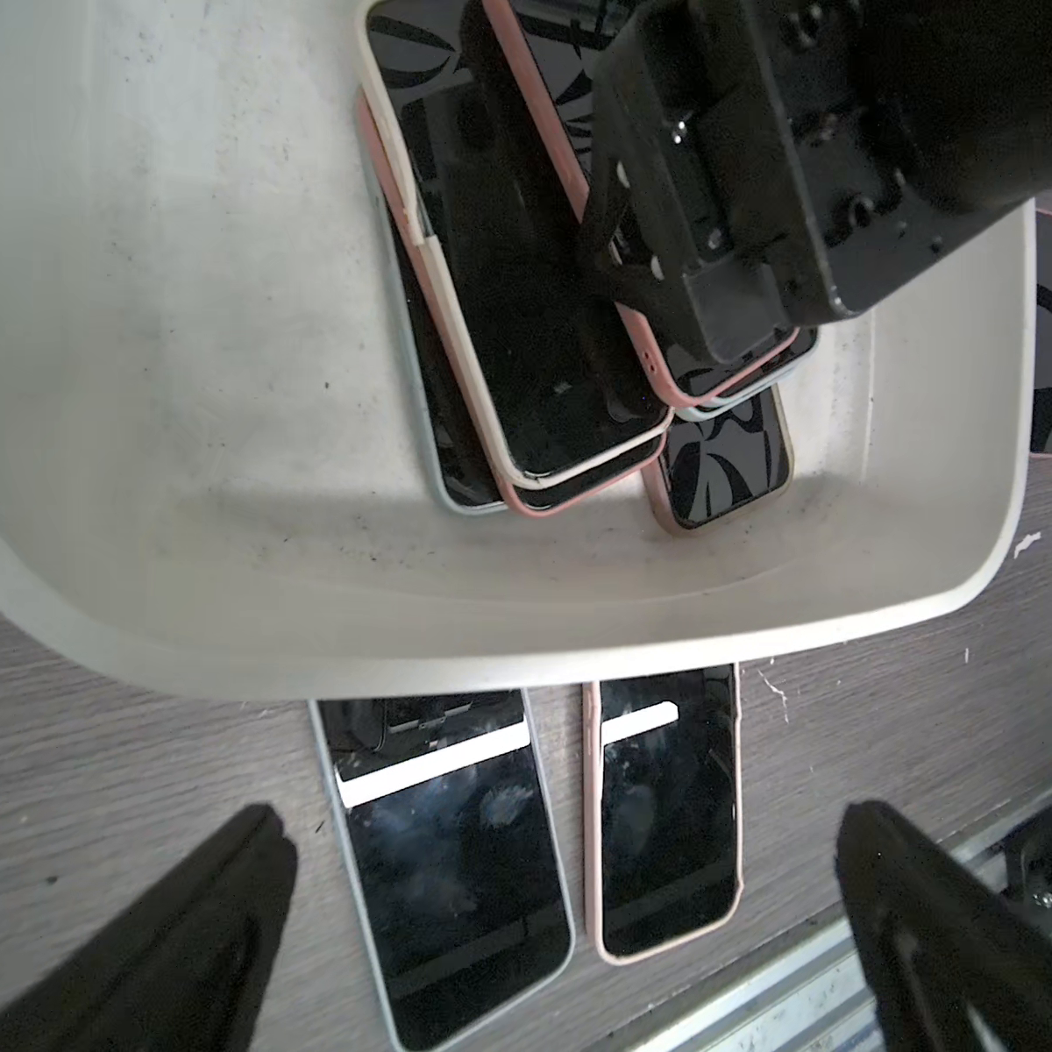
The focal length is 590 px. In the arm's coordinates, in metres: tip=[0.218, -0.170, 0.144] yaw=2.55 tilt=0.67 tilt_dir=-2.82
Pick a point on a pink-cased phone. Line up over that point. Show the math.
Pink-cased phone: pixel (593, 878)
Going straight down, the gripper lands at: (393, 678)
Offset right in the image ≈ 0.082 m
Offset up in the image ≈ -0.084 m
Image right, in the arm's axes = (cos(yaw), sin(yaw)) = (cos(2.55), sin(2.55)) = (-0.830, 0.558)
Image up, in the arm's axes = (-sin(yaw), cos(yaw)) = (-0.558, -0.830)
Move = offset right × image right + offset up × image up = 0.082 × (-0.830, 0.558) + (-0.084) × (-0.558, -0.830) = (-0.021, 0.115) m
New position = tip + move = (0.218, -0.170) + (-0.021, 0.115) = (0.197, -0.055) m
Distance to move = √((-0.021)² + 0.115²) = 0.117 m
Lined up to begin with (within 0.02 m)? 0.117 ≥ 0.02, so no
